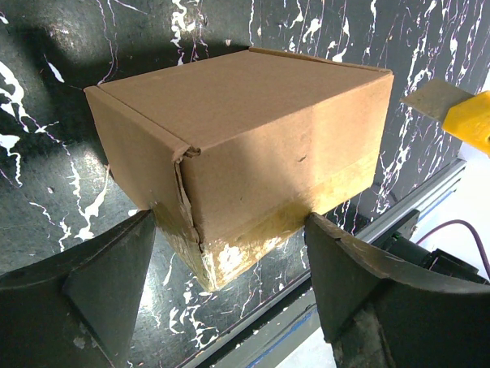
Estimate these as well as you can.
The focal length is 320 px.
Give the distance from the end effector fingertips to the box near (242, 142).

5.7 cm.

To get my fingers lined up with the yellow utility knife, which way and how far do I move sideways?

Right: 9.8 cm.

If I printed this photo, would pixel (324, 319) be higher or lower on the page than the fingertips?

Lower.

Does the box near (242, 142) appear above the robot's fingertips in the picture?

Yes.

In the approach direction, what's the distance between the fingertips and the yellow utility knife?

2.3 cm.

